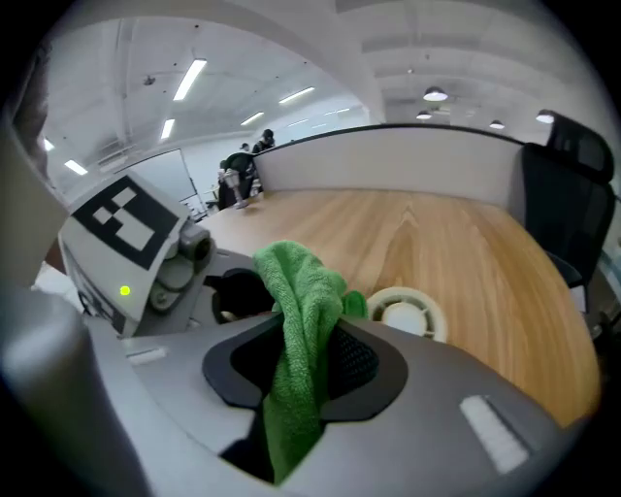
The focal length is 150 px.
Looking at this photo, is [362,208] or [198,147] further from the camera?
[198,147]

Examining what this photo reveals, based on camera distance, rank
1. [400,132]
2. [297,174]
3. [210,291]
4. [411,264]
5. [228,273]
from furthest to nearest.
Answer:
1. [297,174]
2. [400,132]
3. [411,264]
4. [228,273]
5. [210,291]

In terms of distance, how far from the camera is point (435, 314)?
9.1 centimetres

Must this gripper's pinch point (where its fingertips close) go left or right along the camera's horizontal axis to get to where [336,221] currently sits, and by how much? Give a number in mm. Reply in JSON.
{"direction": "right", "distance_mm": 75}

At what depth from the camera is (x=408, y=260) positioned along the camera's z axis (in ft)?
0.679

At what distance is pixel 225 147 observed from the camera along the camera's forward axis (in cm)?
498.9

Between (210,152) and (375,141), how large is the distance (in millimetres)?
6722

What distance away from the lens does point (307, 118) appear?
440.5 cm

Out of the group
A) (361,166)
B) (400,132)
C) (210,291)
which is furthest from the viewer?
(361,166)

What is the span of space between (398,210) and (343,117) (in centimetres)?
568.5

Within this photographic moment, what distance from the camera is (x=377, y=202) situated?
435mm

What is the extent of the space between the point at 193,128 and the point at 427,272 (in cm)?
703.3

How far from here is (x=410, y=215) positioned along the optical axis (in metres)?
0.325

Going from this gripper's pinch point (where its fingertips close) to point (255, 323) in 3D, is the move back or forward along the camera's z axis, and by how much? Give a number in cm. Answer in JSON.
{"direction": "back", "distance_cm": 3.2}

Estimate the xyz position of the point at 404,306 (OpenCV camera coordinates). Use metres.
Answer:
(0.079, 0.052, 0.105)

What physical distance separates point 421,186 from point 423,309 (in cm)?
56.3

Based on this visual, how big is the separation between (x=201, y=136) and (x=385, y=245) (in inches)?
279.16

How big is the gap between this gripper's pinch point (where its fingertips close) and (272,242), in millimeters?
251

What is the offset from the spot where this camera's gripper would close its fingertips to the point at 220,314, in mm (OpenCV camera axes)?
(-66, 4, -3)

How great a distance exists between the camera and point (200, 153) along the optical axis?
4340 mm

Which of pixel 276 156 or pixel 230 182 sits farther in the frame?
pixel 276 156

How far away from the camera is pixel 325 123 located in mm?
4260

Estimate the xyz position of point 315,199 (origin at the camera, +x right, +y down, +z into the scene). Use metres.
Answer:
(0.024, -0.176, 0.560)

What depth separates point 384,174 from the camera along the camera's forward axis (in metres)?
0.517

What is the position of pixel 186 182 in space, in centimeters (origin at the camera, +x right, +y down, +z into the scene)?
(-219.0, -111.2, 204.5)

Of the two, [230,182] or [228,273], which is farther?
[230,182]

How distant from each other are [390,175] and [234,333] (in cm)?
65.4
